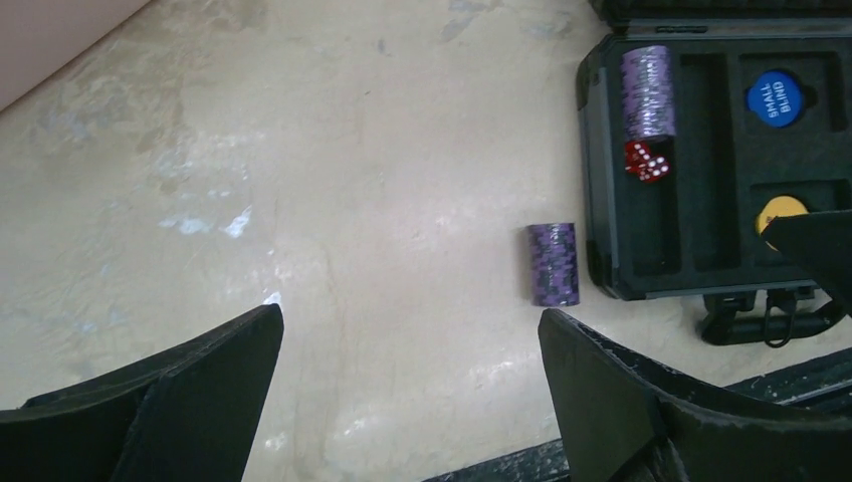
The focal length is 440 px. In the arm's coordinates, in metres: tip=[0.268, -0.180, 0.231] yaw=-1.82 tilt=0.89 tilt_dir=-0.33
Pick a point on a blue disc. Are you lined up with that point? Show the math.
Blue disc: pixel (775, 97)
Spot straight below the gripper: (394, 285)
Error right in the image ≈ 0.325 m
Error up in the image ≈ 0.164 m
Image right, in the arm's axes = (cos(yaw), sin(yaw)) = (cos(-1.82), sin(-1.82)) = (-0.247, -0.969)
Image up, in the arm's axes = (-sin(yaw), cos(yaw)) = (0.969, -0.247)
Move = error right × image right + error up × image up = 0.325 × (-0.247, -0.969) + 0.164 × (0.969, -0.247) = (0.079, -0.355) m
Goal = tip + move = (0.268, -0.180) + (0.079, -0.355) = (0.347, -0.535) m
Distance to move = √(0.079² + (-0.355)²) = 0.364 m
Lined up (within 0.02 m)? 0.364 ≥ 0.02, so no
